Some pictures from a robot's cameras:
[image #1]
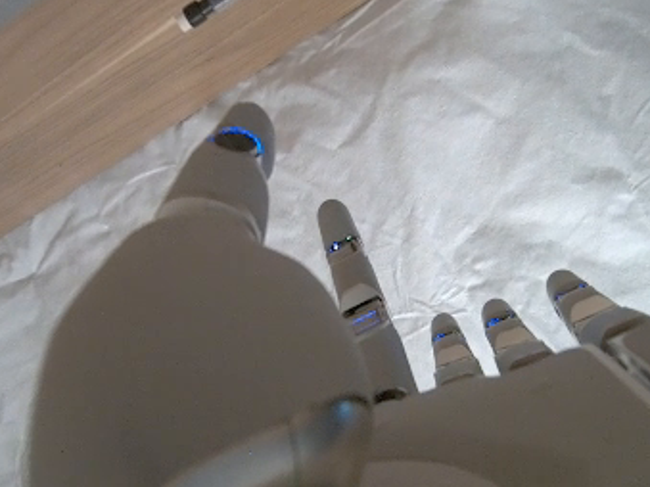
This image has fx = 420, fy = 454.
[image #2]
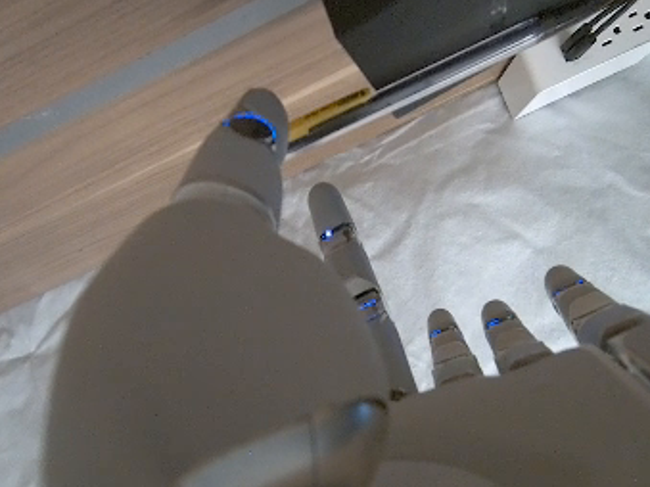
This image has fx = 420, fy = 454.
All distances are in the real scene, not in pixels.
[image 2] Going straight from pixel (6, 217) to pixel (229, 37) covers 20 centimeters.
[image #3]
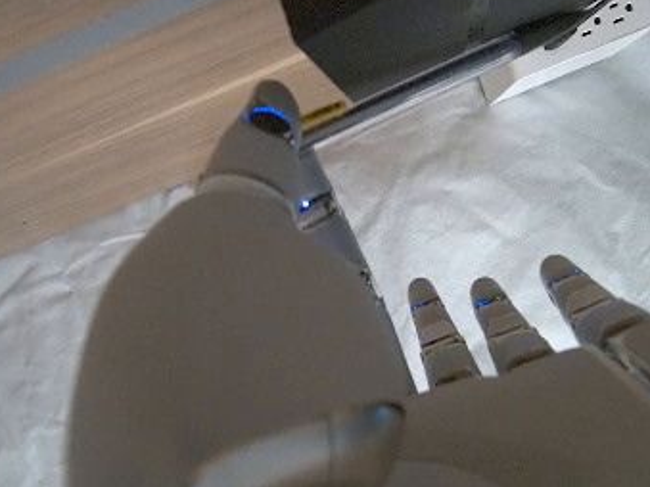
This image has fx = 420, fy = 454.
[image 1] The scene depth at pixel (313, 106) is 48 centimeters.
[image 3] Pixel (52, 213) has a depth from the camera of 40 centimeters.
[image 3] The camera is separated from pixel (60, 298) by 47 centimeters.
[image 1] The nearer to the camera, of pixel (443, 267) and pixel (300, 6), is pixel (300, 6).
